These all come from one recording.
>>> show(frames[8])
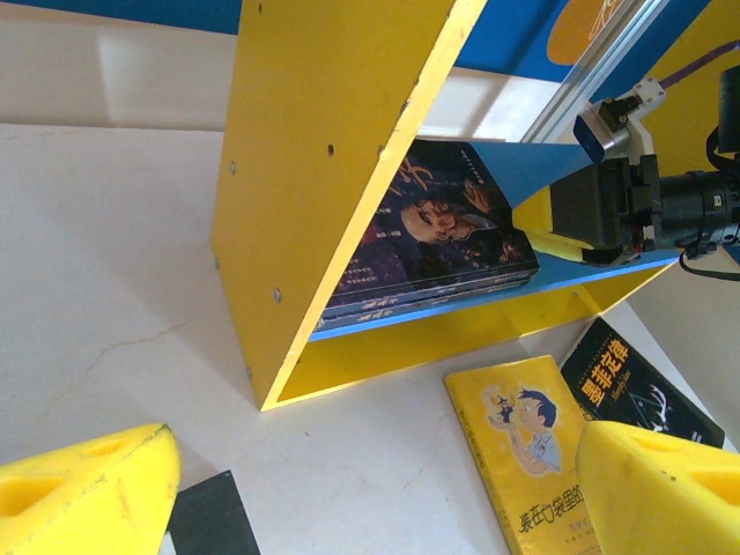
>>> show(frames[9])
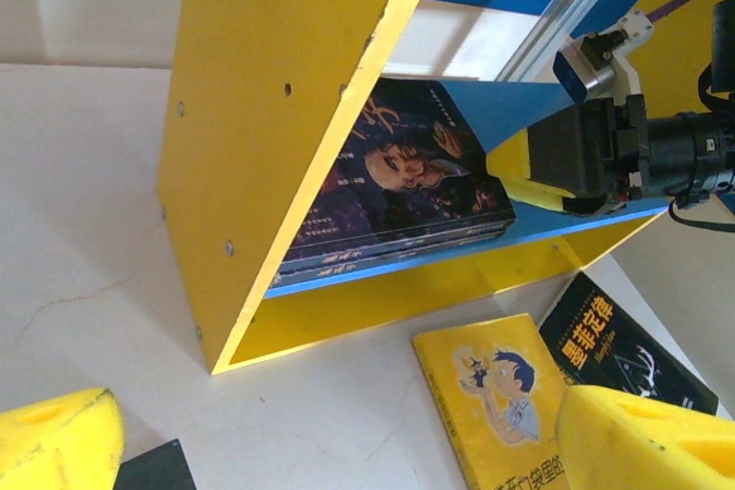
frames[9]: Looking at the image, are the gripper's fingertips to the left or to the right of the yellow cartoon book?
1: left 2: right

1: left

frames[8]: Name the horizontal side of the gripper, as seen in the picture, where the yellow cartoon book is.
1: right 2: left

1: right

